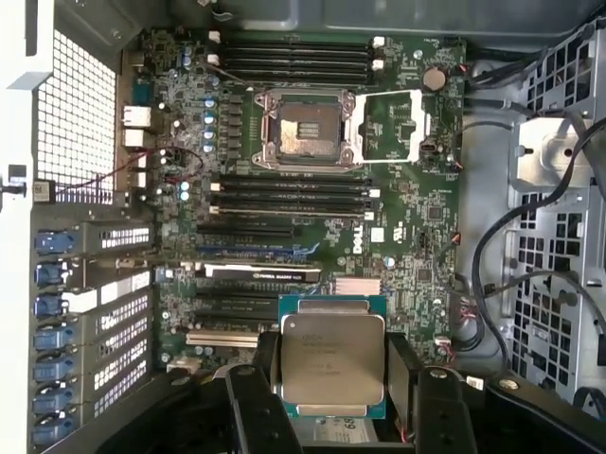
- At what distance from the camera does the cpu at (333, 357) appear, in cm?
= 15.4
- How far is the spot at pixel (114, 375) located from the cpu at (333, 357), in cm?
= 21.8
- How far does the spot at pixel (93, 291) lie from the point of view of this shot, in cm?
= 26.0
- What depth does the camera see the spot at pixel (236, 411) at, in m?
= 0.090
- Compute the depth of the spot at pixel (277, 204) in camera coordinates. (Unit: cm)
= 34.8
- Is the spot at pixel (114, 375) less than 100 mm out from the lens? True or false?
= False.
